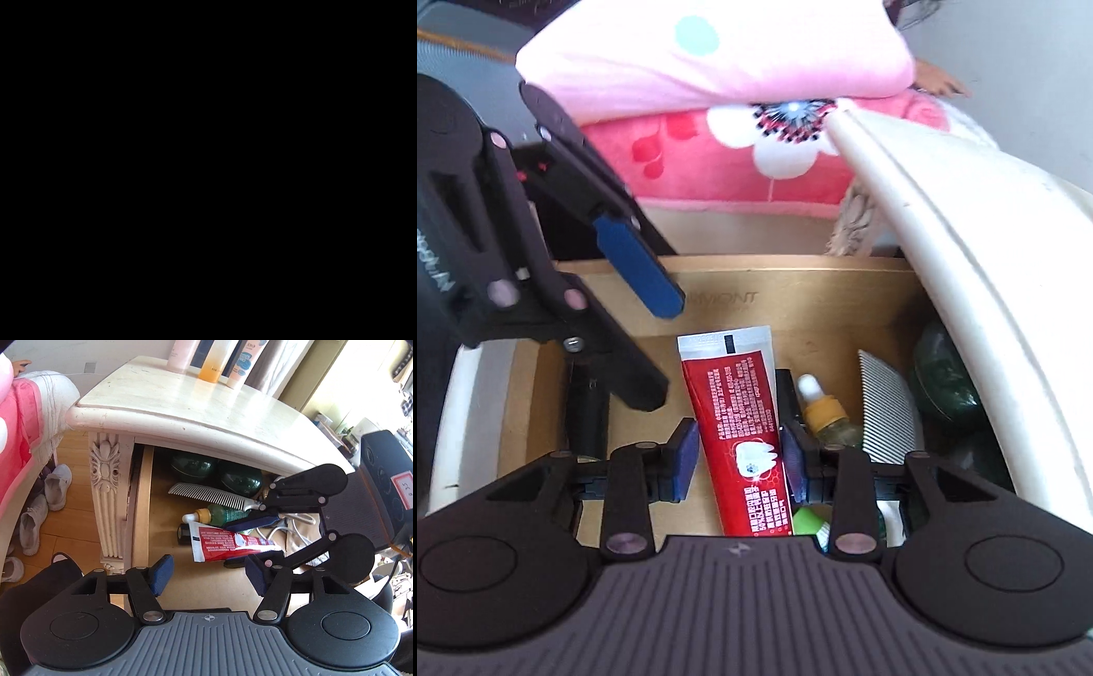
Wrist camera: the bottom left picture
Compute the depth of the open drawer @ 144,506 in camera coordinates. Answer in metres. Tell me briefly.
In camera coordinates, the open drawer @ 144,506 has a depth of 0.173m.
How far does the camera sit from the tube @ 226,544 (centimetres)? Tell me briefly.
The tube @ 226,544 has a depth from the camera of 19.4cm.
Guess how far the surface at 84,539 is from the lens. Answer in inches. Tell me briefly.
The camera sees the surface at 84,539 at a depth of 22.6in.
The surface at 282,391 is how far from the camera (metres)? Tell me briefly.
The distance between the lens and the surface at 282,391 is 1.015m.
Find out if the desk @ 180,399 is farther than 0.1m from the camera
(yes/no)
yes
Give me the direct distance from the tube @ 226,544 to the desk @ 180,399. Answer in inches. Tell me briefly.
The tube @ 226,544 and the desk @ 180,399 are 6.8in apart.
